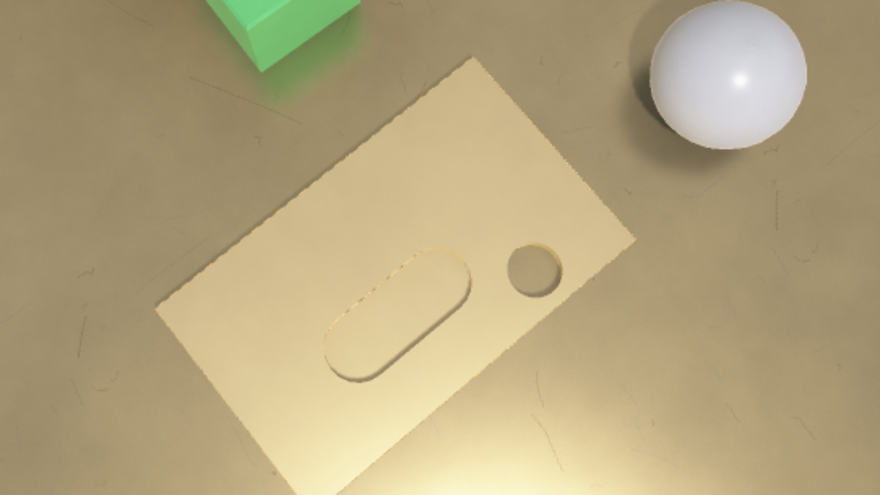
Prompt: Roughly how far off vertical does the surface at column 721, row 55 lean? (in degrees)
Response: about 68 deg

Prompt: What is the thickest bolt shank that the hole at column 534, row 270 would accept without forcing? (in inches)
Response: about 1.0 inches

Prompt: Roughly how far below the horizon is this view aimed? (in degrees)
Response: about 81 deg

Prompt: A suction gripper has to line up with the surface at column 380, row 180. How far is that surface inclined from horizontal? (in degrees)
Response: about 0 deg

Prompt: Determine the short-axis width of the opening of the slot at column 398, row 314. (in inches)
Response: about 1.2 inches

